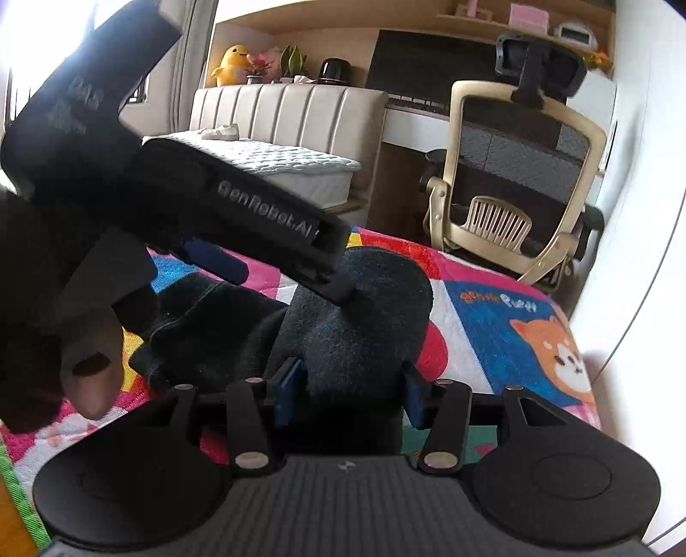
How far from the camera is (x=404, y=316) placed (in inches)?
5.42

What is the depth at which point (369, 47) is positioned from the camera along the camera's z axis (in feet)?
4.86

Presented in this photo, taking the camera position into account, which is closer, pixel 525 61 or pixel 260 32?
pixel 525 61

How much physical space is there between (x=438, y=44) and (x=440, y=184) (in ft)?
3.24

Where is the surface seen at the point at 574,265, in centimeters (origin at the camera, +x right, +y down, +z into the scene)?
(73.5, -8.3, 84.4)

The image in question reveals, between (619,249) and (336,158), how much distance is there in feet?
3.48

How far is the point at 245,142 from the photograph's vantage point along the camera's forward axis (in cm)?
137.6

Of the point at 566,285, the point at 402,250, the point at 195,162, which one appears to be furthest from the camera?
the point at 566,285

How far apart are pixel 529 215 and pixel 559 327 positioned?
1.906 feet

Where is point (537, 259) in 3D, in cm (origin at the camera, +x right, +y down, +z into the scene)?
(53.1, -9.0, 78.1)

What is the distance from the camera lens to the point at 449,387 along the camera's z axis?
0.09 metres

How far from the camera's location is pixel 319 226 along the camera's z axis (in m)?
0.10

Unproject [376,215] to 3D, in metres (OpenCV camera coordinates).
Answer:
(0.143, -0.366, 1.518)

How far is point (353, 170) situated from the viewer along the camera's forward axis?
1.21 meters

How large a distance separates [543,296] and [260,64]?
199.0 centimetres

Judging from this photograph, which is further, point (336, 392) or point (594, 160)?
point (594, 160)

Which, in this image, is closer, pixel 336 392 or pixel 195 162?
pixel 195 162

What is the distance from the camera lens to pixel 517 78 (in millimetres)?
594

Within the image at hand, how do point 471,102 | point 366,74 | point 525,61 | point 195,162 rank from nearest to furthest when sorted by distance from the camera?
point 195,162
point 525,61
point 471,102
point 366,74

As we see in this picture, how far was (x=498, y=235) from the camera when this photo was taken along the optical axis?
0.84m

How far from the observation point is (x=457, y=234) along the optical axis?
895 mm

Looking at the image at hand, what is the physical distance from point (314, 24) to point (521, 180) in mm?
1693

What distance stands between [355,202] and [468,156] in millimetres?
591
